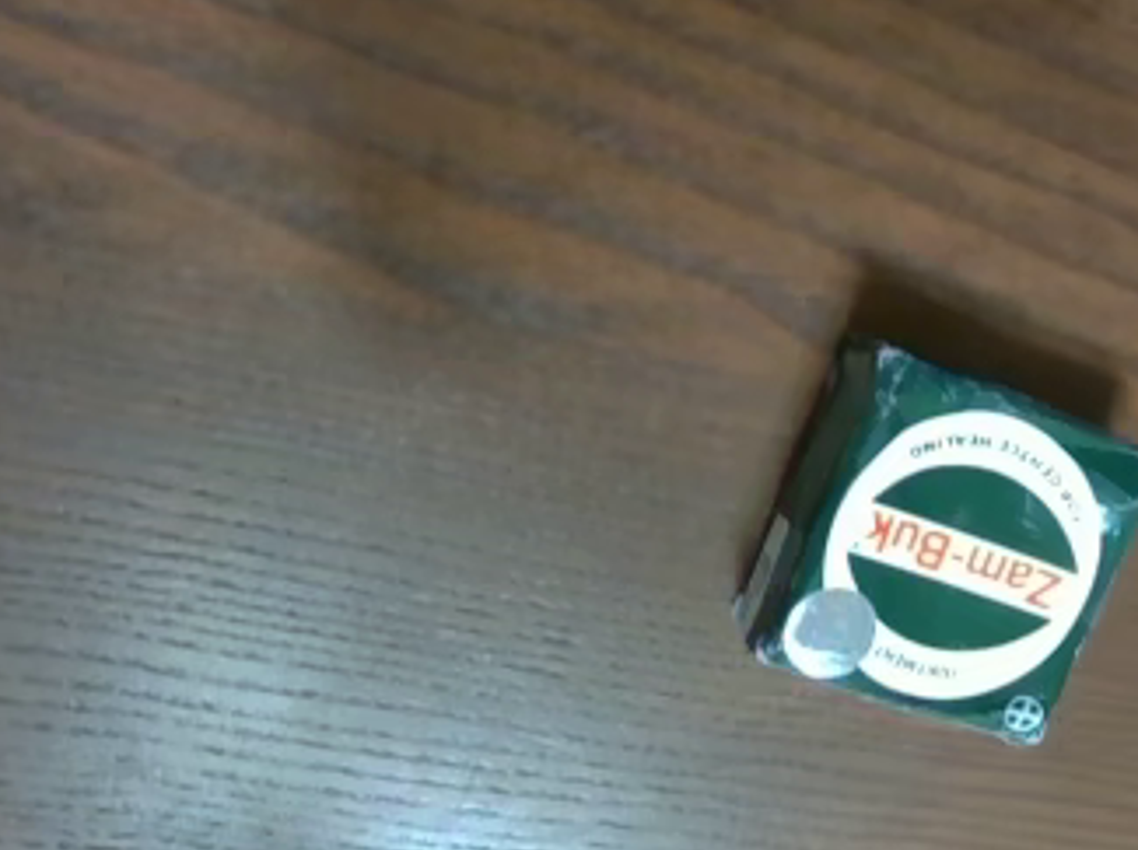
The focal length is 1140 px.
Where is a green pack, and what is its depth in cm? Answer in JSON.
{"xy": [964, 505], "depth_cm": 21.1}
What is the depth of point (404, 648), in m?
0.22
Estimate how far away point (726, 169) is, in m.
0.21
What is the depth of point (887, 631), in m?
0.21
